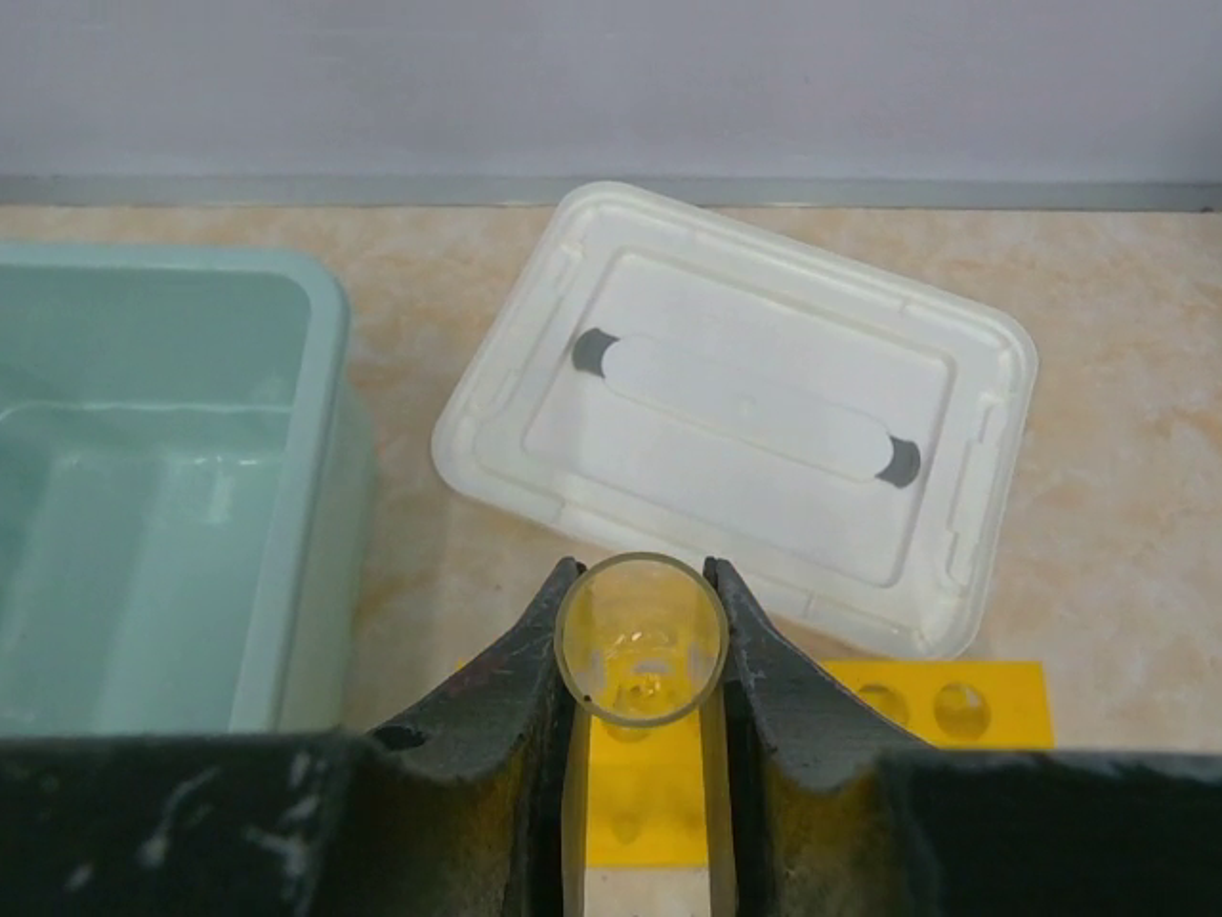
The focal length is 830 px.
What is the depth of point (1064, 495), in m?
0.453
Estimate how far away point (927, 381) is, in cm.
47.3
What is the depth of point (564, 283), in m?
0.479
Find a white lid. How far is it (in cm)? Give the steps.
Location: (734, 400)
Edge pixels: (501, 315), (1002, 507)
Span in the image = √((1002 − 501)² + (507 − 315)²) = 537 px
Actual span ≈ 29.3 cm
Distance from the camera = focal length × actual span / span in the image = 830 × 29.3 / 537 = 45.3 cm
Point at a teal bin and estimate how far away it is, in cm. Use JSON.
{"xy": [121, 447], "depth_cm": 42.4}
